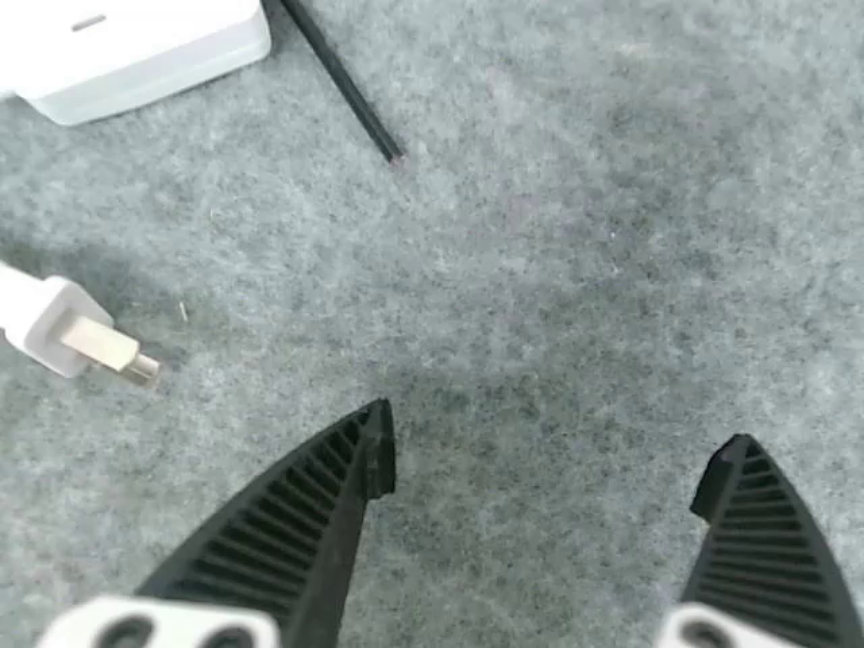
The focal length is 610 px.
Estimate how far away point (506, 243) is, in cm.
14.3
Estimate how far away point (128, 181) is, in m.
0.132
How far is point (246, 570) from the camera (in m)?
0.079
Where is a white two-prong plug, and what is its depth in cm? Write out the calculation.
Position in the image: (51, 320)
Edge pixels: (48, 366), (91, 297)
Apparent span = sqrt((91 - 48)^2 + (366 - 297)^2) = 81 px
True span ≈ 1.5 cm
Distance from the camera = focal length * true span / apparent span = 610 * 1.5 / 81 = 11.3 cm
